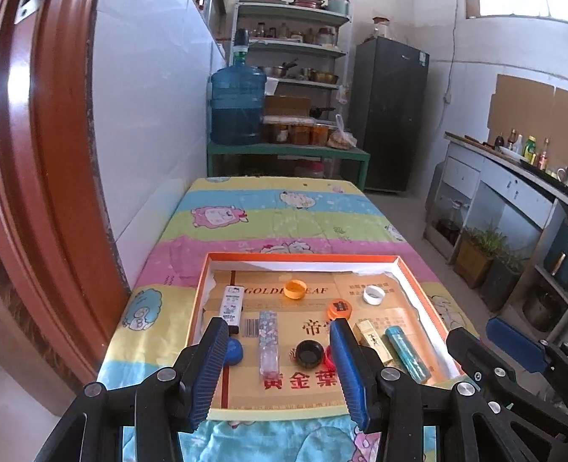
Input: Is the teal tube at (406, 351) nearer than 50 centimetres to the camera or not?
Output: Yes
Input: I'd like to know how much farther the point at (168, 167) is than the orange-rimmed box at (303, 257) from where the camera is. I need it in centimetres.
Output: My estimate is 16.3 centimetres.
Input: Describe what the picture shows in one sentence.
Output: Black gripper fingers reach toward a shallow box of small objects on a cloth-covered table, in a room with shelves, a large blue water bottle and a dark fridge.
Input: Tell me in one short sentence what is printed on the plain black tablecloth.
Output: The tablecloth isn't plain black; it has pastel stripes with cartoon animals on it.
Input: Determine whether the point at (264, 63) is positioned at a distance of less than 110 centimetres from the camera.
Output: No
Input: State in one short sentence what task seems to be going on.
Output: A gripper seems to be about to pick up or sort small items in a shallow box.
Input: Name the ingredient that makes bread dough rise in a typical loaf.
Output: Yeast
